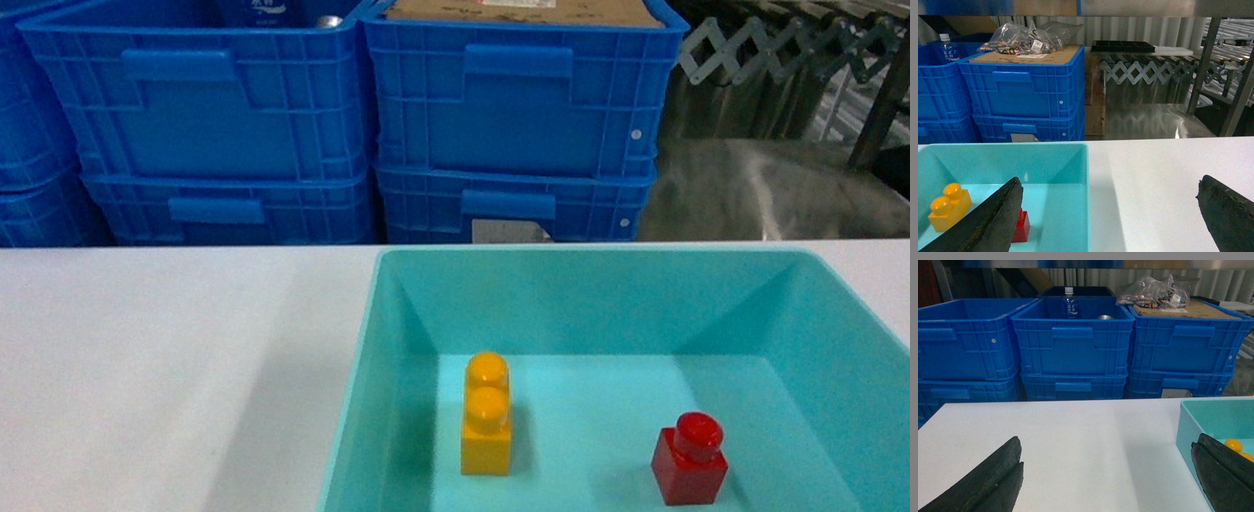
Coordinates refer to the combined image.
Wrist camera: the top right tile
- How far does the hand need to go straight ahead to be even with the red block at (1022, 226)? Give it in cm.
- 12.8 centimetres ahead.
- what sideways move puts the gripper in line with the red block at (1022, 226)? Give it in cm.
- It comes to 11.2 centimetres to the left.
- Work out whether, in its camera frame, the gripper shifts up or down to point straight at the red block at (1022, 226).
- Down, in the camera frame.
